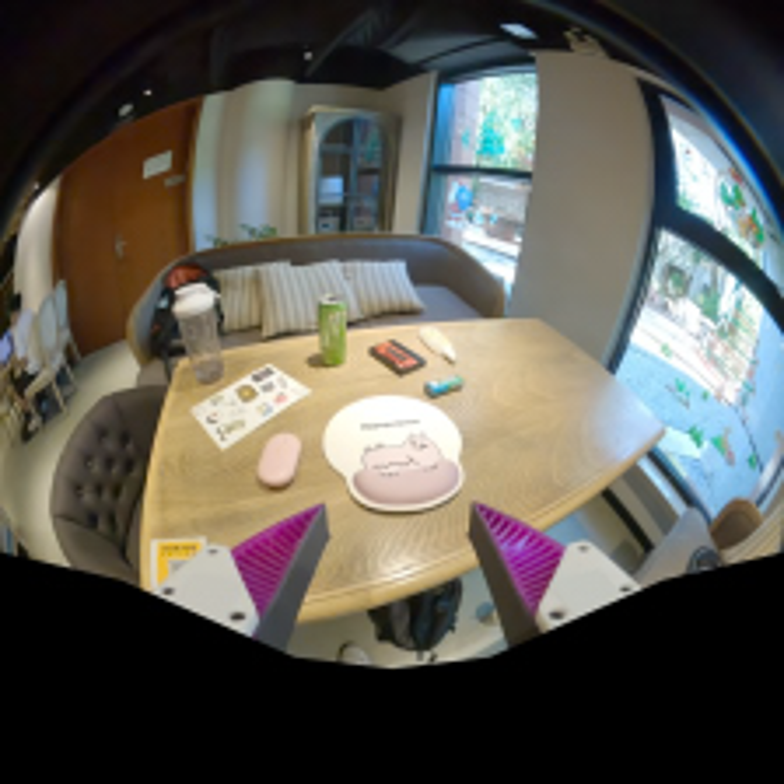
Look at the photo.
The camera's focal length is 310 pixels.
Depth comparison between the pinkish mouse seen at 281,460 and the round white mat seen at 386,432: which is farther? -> the round white mat
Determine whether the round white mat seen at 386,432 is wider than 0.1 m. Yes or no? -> yes
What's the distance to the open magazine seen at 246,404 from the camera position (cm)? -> 55.2 cm
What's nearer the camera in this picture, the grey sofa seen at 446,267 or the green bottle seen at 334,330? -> the green bottle
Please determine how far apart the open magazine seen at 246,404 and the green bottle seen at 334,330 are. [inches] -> 9.2 in
